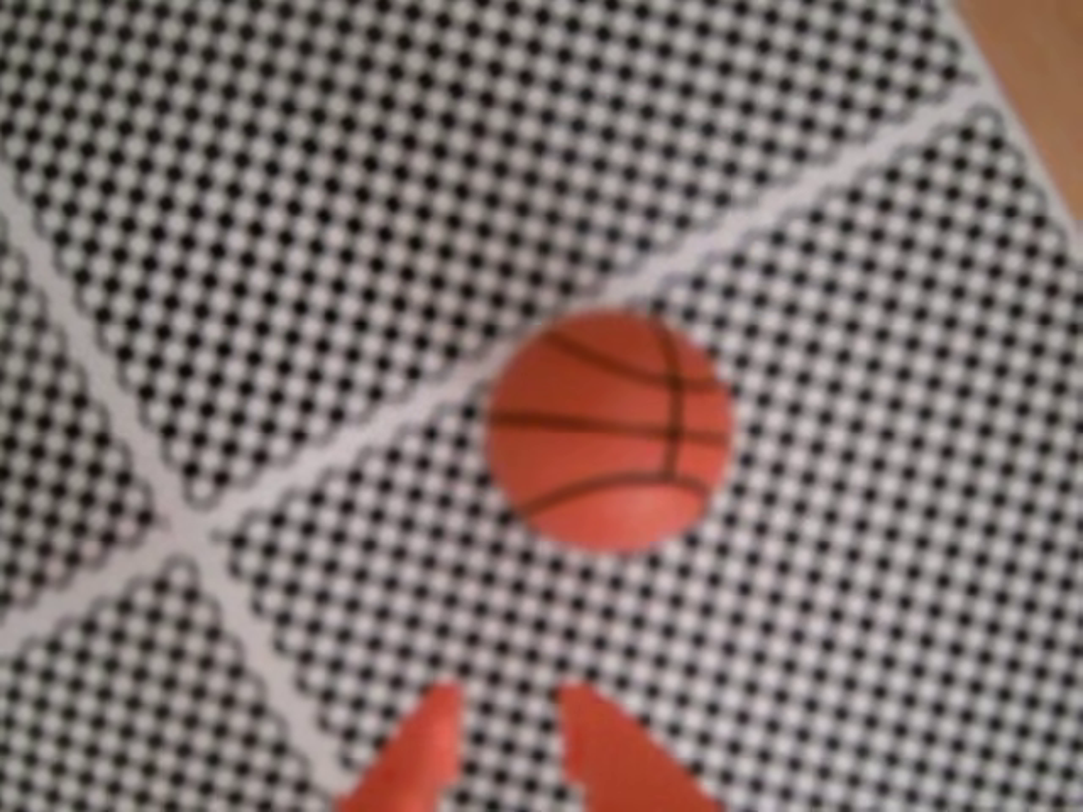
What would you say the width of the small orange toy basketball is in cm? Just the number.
5
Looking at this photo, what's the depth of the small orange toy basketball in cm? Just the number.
11
